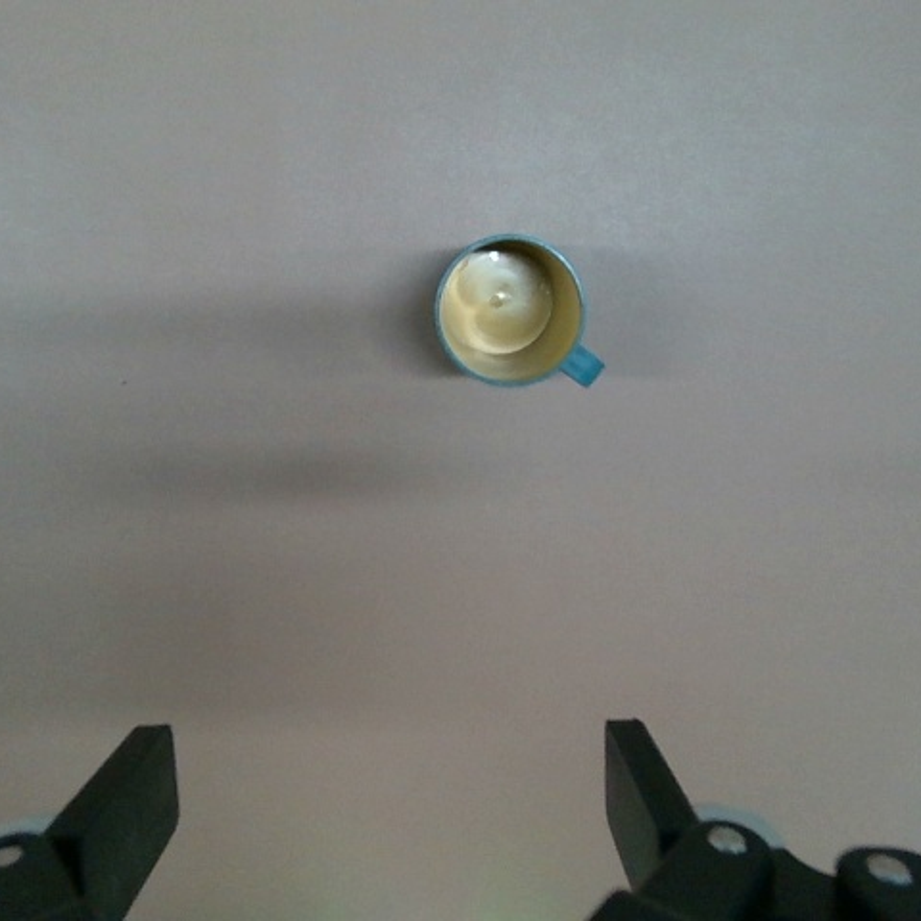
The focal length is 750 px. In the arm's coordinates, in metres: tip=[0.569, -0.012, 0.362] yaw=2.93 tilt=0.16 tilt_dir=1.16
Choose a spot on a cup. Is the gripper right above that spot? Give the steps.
Cup: pixel (511, 311)
Going straight down, the gripper lands at: (437, 407)
Gap right in the image ≈ 0.050 m
Gap up in the image ≈ 0.065 m
Image right, in the arm's axes = (cos(yaw), sin(yaw)) = (cos(2.93), sin(2.93)) = (-0.978, 0.210)
Image up, in the arm's axes = (-sin(yaw), cos(yaw)) = (-0.210, -0.978)
Move = gap right × image right + gap up × image up = 0.050 × (-0.978, 0.210) + 0.065 × (-0.210, -0.978) = (-0.063, -0.053) m
Target = tip + move = (0.569, -0.012) + (-0.063, -0.053) = (0.506, -0.065) m
Length of the move = √((-0.063)² + (-0.053)²) = 0.082 m
Lined up (within 0.02 m)? 0.082 ≥ 0.02, so no
